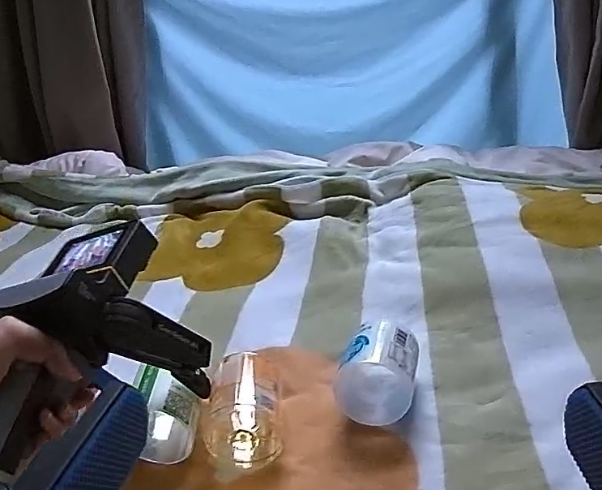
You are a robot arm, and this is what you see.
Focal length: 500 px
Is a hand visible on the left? Yes, a hand is visible on the left, holding a dark device.
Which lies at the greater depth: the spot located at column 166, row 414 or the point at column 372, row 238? point at column 372, row 238
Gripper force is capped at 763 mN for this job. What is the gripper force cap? 763 mN
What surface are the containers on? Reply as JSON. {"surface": "bed with a patterned cover"}
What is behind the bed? A light blue cloth hangs behind the bed, between dark curtains.
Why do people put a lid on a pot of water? A lid traps heat, so the water boils sooner.
